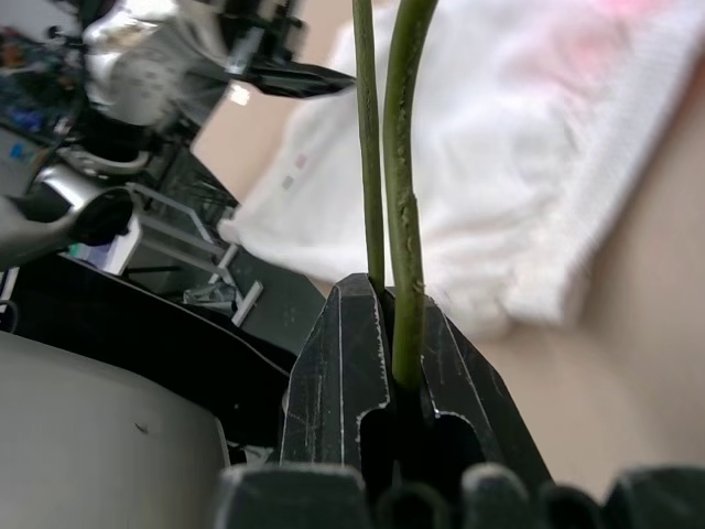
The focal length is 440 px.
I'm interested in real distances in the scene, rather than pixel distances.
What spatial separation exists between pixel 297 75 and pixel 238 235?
167 millimetres

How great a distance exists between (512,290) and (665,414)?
0.068m

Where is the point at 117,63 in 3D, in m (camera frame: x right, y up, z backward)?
(-0.171, 0.148, -0.321)

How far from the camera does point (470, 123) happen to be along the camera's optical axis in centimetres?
25.4

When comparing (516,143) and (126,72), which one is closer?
(516,143)

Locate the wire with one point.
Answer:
(404,165)

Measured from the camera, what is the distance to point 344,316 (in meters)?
0.070

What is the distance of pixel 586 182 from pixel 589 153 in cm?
1.5

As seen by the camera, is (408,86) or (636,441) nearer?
(408,86)

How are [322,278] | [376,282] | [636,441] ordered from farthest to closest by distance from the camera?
[322,278] > [636,441] > [376,282]

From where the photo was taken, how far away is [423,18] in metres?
0.056

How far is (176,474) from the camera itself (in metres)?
0.252

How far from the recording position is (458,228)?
22.9 centimetres

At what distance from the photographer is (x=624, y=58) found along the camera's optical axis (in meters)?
0.195

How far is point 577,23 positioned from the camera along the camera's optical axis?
219 millimetres

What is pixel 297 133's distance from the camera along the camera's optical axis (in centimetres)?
42.9

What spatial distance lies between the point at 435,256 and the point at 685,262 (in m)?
0.107

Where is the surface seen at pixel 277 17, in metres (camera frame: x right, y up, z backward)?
(-0.047, 0.165, -0.291)
